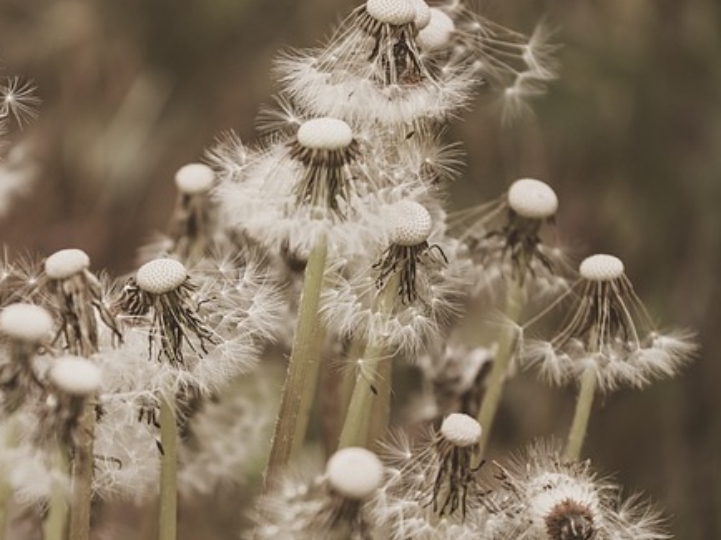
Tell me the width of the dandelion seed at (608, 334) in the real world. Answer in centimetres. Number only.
4.0
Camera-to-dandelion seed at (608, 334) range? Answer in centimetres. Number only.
47.3
